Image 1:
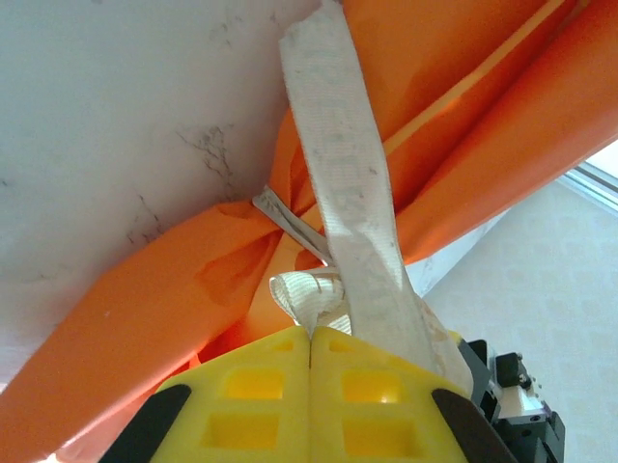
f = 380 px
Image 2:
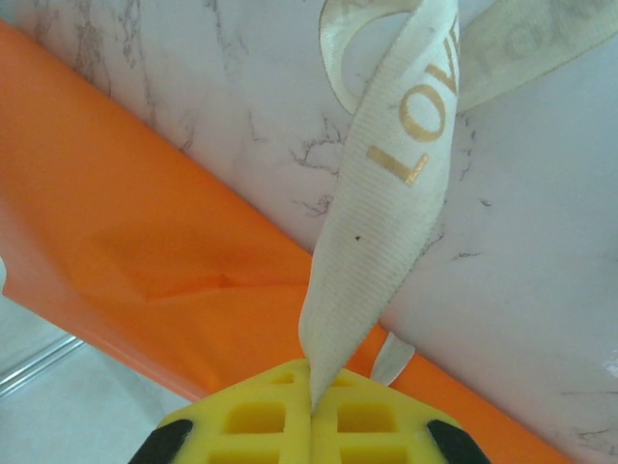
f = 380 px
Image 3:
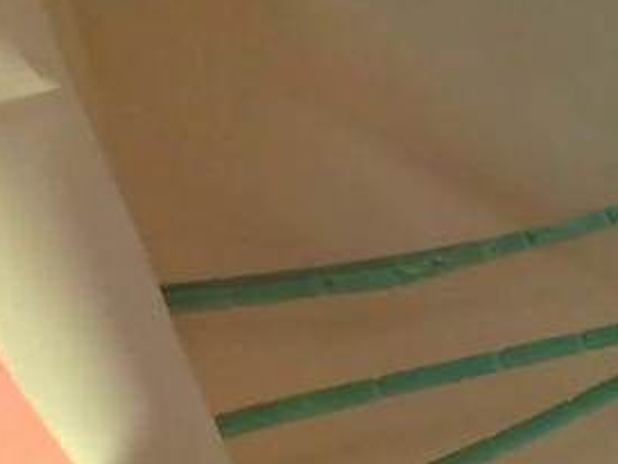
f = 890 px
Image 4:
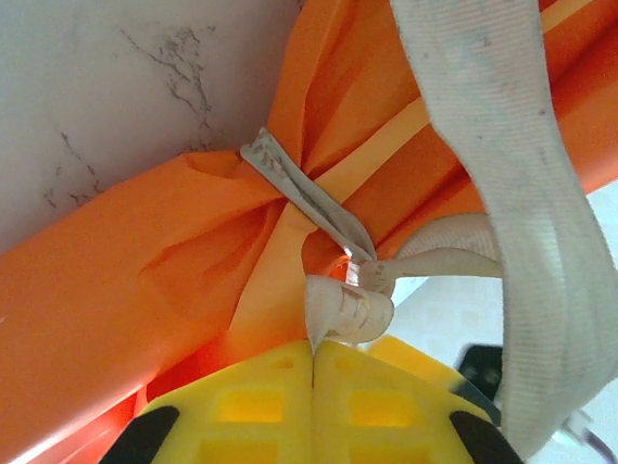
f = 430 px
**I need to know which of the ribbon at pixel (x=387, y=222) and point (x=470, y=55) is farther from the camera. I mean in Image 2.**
Point (x=470, y=55) is deeper.

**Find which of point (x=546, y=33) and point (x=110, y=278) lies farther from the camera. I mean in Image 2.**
That's point (x=110, y=278).

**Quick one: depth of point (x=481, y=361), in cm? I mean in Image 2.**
Close to 16.6 cm.

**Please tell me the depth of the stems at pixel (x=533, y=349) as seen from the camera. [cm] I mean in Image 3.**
I'd estimate 25.2 cm.

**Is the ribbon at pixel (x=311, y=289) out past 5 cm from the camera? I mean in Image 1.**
Yes.

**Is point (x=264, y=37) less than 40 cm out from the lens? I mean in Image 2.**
Yes.

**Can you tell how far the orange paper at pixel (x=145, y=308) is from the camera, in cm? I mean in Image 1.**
Around 12.5 cm.

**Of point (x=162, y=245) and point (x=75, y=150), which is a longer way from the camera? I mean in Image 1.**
Point (x=162, y=245), I'd say.

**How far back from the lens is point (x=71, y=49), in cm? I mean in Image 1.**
9.9 cm.

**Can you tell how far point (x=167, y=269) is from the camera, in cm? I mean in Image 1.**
12.8 cm or so.

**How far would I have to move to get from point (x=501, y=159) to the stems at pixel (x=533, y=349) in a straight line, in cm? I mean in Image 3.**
5.9 cm

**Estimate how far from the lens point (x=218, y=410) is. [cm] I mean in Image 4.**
It's 6.9 cm away.

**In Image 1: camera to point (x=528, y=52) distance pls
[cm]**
Approximately 12.6 cm.

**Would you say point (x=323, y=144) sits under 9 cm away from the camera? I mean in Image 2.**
No.

